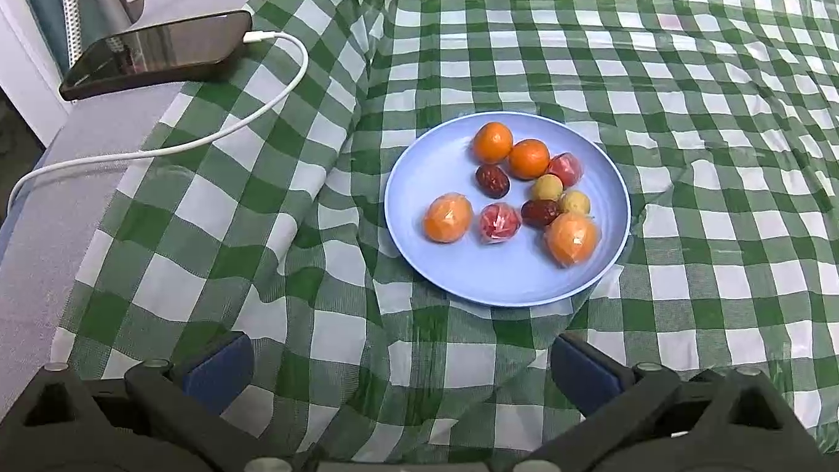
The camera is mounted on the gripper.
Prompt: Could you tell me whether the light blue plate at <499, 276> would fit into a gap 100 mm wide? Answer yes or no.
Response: No

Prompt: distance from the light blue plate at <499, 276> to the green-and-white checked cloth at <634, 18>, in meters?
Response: 0.445

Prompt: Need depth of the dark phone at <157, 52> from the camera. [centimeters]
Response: 29.2

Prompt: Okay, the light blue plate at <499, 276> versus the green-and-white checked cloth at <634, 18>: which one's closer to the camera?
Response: light blue plate

